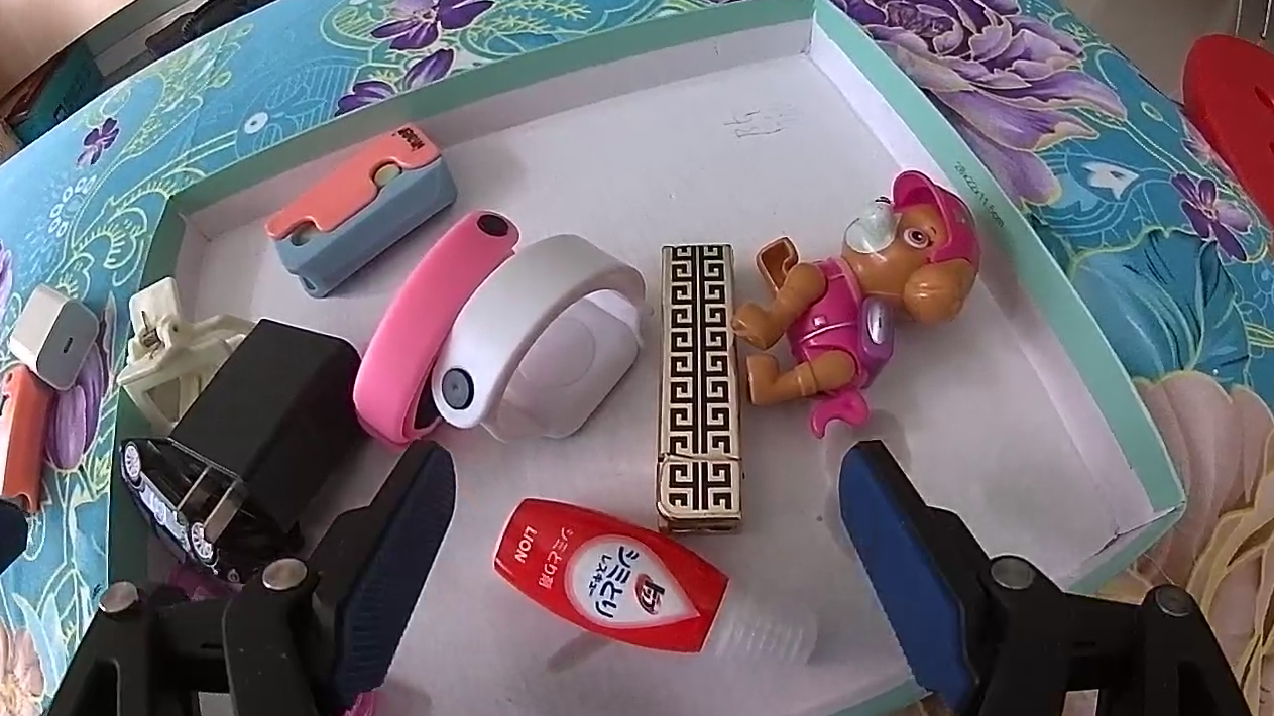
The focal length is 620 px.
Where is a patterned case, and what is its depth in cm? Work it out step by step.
Location: (698, 424)
Endpoints: (661, 388), (738, 388)
Size in the image = 738 − 661 = 77 px
Actual size ≈ 1.9 cm
Depth = focal length × actual size ÷ size in the image = 620 × 1.9 ÷ 77 = 15.3 cm
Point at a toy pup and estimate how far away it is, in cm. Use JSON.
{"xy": [911, 255], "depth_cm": 14.9}
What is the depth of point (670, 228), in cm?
20.2
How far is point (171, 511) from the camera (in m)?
0.127
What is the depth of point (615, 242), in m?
0.201
